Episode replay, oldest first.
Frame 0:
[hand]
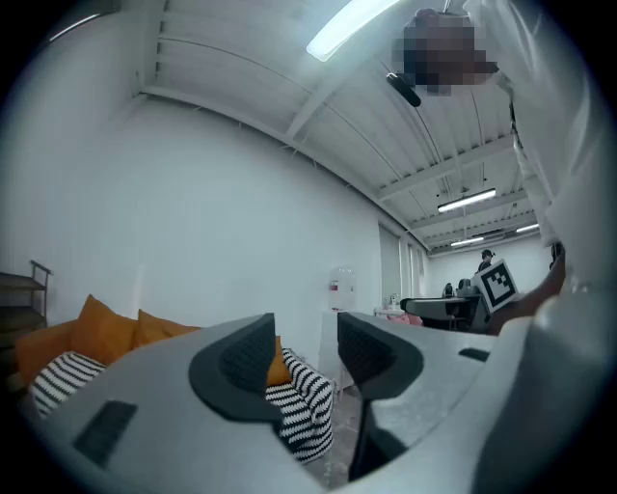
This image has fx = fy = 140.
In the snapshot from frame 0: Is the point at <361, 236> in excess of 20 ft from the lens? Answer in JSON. {"result": false}
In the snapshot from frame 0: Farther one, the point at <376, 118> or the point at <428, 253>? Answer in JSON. {"result": "point at <428, 253>"}
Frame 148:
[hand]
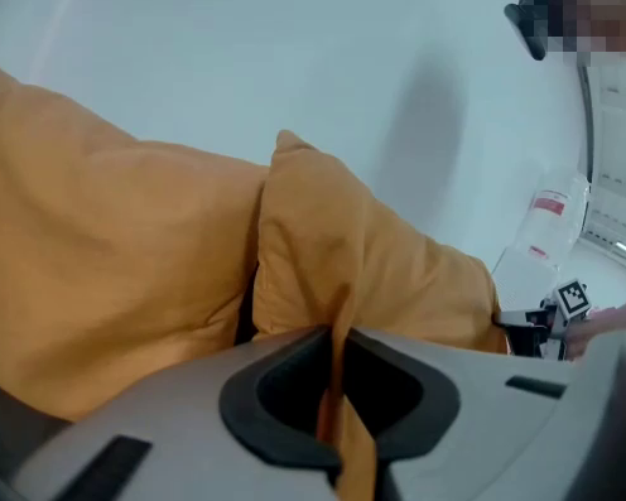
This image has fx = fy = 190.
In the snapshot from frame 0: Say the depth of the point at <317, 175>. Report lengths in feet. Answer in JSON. {"result_ft": 6.5}
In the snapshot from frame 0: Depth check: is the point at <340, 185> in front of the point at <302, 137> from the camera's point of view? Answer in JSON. {"result": false}
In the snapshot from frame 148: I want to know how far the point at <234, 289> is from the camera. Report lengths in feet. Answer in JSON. {"result_ft": 0.6}
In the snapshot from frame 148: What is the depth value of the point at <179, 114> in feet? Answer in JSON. {"result_ft": 0.8}
